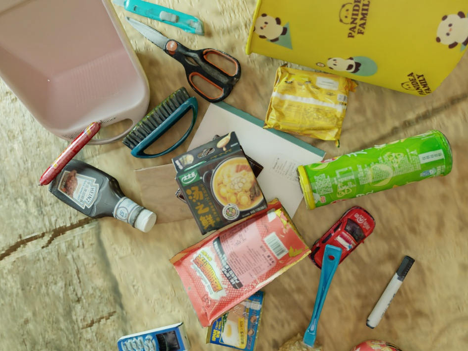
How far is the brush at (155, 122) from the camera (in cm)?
75.5
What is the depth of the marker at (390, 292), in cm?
72.4
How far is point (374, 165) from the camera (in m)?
0.651
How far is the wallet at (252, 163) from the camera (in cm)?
74.2
